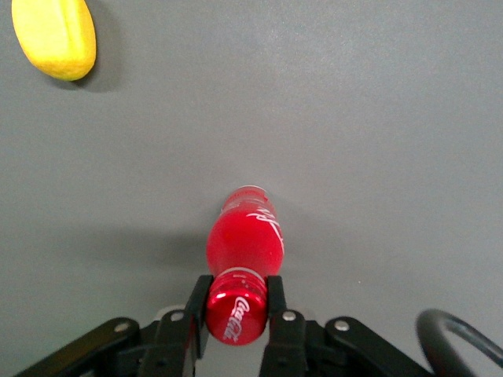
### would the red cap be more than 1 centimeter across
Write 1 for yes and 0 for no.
1

